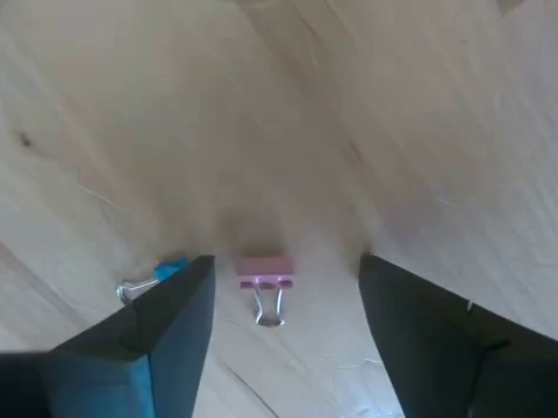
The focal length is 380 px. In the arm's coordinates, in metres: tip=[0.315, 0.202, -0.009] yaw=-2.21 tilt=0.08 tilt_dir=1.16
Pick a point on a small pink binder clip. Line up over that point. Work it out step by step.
Small pink binder clip: pixel (263, 282)
Spot straight below the gripper: (299, 272)
Error right in the image: about -0.010 m
Error up in the image: about 0.001 m
Image right, in the arm's axes = (cos(yaw), sin(yaw)) = (cos(-2.21), sin(-2.21)) = (-0.597, -0.803)
Image up, in the arm's axes = (-sin(yaw), cos(yaw)) = (0.803, -0.597)
Move = error right * image right + error up * image up = -0.010 * (-0.597, -0.803) + 0.001 * (0.803, -0.597) = (0.007, 0.007) m
Target = tip + move = (0.315, 0.202) + (0.007, 0.007) = (0.322, 0.209) m
Length of the move = sqrt(0.007^2 + 0.007^2) = 0.010 m
Lined up already (within 0.02 m)? 0.010 < 0.02, so yes
